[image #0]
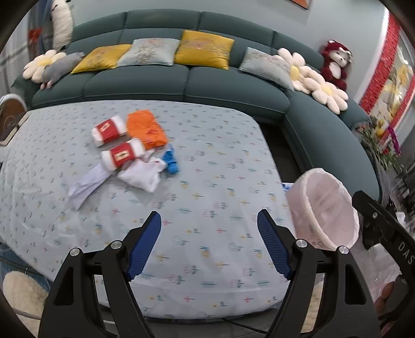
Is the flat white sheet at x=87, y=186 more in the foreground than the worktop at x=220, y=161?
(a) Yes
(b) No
(a)

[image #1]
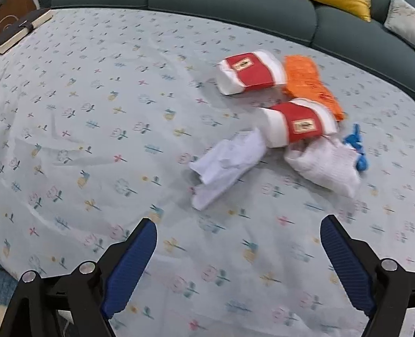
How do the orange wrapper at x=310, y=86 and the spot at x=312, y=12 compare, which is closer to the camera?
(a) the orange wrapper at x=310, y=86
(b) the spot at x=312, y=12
(a)

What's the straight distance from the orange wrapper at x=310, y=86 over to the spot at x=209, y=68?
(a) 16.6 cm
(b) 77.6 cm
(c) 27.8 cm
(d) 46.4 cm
(a)

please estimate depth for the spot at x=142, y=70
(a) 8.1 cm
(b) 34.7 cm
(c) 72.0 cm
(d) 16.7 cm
(b)

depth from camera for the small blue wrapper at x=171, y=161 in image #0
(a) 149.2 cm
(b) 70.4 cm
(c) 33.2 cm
(c)

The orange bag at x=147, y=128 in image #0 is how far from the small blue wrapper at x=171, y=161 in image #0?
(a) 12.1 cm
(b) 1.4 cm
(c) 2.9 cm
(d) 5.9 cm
(a)

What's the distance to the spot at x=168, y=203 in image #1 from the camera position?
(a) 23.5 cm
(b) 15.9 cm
(a)

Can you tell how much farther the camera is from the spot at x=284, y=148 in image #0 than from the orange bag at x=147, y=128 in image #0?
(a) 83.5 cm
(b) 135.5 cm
(a)

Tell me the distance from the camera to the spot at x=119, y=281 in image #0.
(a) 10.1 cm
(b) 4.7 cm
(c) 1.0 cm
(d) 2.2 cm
(b)

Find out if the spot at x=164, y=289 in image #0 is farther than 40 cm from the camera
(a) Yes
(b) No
(b)

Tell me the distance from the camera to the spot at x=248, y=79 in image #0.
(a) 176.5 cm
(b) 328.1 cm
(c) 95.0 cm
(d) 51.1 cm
(c)

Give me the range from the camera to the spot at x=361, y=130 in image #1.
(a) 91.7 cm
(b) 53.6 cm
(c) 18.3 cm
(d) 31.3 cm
(d)

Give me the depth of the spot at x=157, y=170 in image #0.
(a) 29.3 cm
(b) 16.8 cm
(a)

